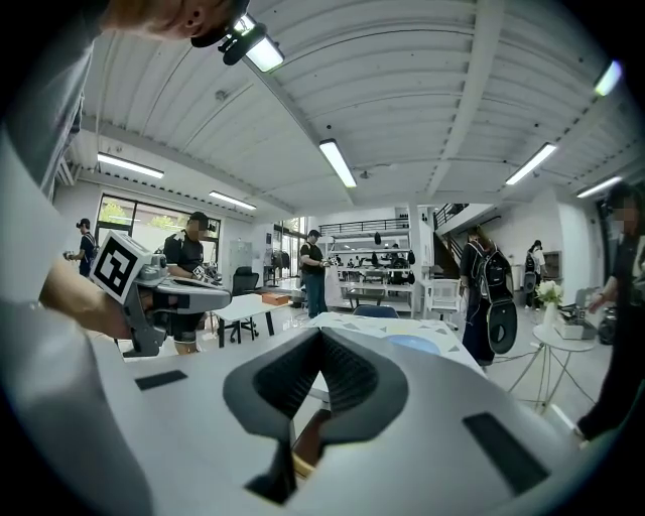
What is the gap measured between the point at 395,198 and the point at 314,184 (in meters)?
2.043

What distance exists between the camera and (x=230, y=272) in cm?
414.0

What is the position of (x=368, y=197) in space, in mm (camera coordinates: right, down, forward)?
(1191, -1534, 3814)

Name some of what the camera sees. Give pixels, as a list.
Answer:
- seat (308, 431)

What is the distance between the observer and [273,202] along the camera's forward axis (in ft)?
12.656

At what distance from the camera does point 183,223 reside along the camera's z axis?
337.0 centimetres

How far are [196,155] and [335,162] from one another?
7.529 ft

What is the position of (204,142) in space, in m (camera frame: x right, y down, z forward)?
(-1.754, -1.648, 1.580)

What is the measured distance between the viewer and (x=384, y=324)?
806 mm

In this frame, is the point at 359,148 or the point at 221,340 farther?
the point at 359,148

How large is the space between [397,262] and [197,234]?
3455 millimetres

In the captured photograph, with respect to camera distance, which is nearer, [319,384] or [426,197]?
[319,384]

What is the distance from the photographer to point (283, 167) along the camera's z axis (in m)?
2.533

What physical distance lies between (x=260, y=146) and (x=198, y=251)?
1.761 metres

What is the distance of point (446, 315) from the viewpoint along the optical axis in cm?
226.5

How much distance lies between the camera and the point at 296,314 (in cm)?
324.4

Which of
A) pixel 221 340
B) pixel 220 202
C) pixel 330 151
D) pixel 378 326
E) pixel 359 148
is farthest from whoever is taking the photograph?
pixel 220 202

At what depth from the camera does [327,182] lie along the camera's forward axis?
311.7 cm
